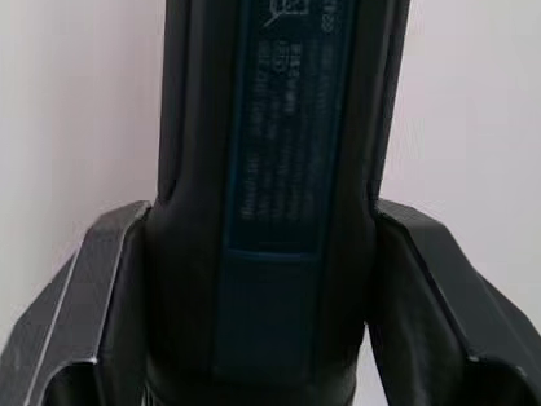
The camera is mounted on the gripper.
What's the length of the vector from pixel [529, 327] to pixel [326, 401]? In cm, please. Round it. around 3 cm
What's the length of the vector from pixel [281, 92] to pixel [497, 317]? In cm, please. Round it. around 4 cm
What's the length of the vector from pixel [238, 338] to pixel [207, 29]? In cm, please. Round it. around 4 cm
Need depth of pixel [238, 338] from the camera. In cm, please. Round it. around 8 cm
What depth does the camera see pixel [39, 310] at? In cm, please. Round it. around 6 cm
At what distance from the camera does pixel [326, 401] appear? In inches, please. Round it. around 3 in
